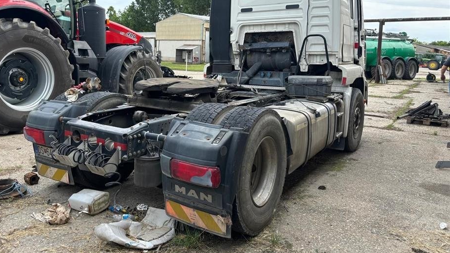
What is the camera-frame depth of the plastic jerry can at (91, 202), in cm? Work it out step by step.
Edges: (68, 198), (108, 204)
Physical size across the view ~ 36.1 cm
Apparent size = sqrt((108 - 68)**2 + (204 - 198)**2) = 40 px
Focal length ~ 390 px
Depth = focal length * physical size / apparent size = 390 * 36.1 / 40 = 352.0 cm
